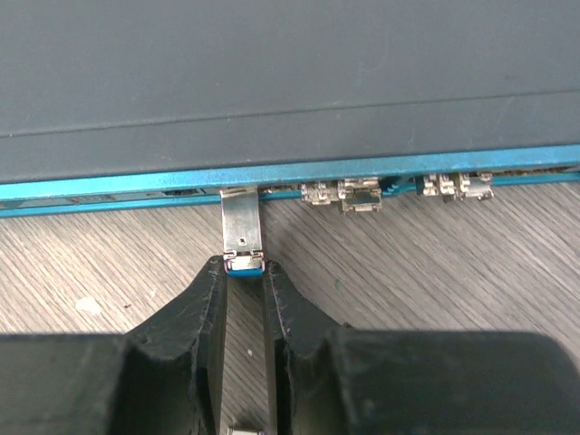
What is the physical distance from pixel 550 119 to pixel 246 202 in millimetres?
96

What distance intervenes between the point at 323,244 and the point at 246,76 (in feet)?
0.229

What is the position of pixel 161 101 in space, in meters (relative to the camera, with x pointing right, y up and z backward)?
(-0.040, 0.036, -0.119)

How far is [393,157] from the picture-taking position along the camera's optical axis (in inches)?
4.65

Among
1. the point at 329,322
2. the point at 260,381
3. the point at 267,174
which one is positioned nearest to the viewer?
the point at 329,322

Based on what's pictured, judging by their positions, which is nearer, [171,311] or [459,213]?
[171,311]

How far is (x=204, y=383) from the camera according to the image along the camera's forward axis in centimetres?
7.0

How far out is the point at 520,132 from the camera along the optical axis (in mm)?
120

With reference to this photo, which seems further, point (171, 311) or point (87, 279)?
point (87, 279)

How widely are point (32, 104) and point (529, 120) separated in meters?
0.152

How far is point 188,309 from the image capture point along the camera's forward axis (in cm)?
9.1

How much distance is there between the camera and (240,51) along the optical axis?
0.122 meters

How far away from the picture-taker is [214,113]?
0.389 feet

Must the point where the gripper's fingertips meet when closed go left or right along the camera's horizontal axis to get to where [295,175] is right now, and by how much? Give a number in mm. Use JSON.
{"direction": "right", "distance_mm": 19}

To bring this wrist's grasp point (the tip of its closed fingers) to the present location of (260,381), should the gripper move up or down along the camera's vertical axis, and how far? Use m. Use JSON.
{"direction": "down", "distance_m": 0.043}

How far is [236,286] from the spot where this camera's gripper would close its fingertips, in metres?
0.009

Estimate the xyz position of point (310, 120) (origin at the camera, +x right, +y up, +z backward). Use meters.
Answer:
(0.006, 0.029, -0.119)

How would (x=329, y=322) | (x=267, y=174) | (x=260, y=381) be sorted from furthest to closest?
(x=260, y=381), (x=267, y=174), (x=329, y=322)

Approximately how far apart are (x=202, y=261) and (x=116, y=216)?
41 mm

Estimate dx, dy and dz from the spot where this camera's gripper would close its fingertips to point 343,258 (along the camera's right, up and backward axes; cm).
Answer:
(3.8, 0.4, -0.7)

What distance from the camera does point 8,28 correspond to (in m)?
0.122

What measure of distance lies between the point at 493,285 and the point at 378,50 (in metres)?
0.097

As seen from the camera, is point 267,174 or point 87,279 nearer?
point 267,174

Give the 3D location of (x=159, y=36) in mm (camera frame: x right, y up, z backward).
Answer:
(-42, 58, -122)

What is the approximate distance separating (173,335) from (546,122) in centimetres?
11.8

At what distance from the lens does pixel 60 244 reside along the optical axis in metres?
0.154

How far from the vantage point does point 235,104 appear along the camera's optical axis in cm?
11.9
